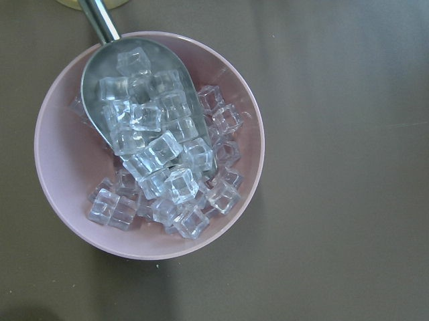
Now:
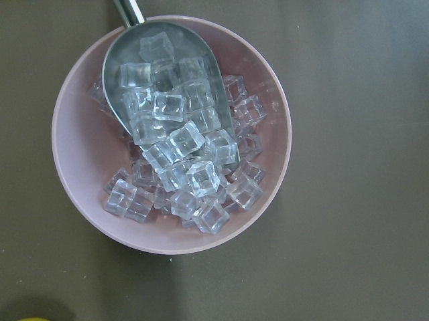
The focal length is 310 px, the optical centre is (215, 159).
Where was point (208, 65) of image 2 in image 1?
[183, 77]
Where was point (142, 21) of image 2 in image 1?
[117, 37]
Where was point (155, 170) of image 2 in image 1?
[136, 179]
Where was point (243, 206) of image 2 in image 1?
[223, 211]
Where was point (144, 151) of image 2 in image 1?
[124, 161]
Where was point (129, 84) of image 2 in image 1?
[108, 98]
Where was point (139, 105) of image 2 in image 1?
[118, 117]
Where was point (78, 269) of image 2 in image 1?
[67, 278]
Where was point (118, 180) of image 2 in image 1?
[101, 189]
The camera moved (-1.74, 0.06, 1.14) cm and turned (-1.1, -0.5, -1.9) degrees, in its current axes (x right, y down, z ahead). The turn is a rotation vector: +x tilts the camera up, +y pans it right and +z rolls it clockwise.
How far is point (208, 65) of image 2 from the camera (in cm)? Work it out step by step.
Same point in image 1: (183, 77)
Lens distortion: small
Without the rotation = (183, 77) rotated by (1.1, 0.5, 1.9) degrees = (188, 70)
Parallax in x = 188 - 208 = -20 px
Pixels from centre = 188 - 215 = -27 px
Depth = (focal length * move right - pixels from centre * move ahead) / parallax = (310 * (-1.74) - (-27) * 1.14) / (-20) = (-539.4 - (-30.78)) / (-20) = -508.62 / (-20) = 25.4 cm
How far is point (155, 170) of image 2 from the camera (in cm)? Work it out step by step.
Same point in image 1: (136, 179)
Lens distortion: small
Without the rotation = (136, 179) rotated by (1.1, 0.5, 1.9) degrees = (138, 170)
Parallax in x = 138 - 155 = -17 px
Pixels from centre = 138 - 215 = -77 px
Depth = (focal length * move right - pixels from centre * move ahead) / parallax = (310 * (-1.74) - (-77) * 1.14) / (-17) = (-539.4 - (-87.78)) / (-17) = -451.62 / (-17) = 26.6 cm
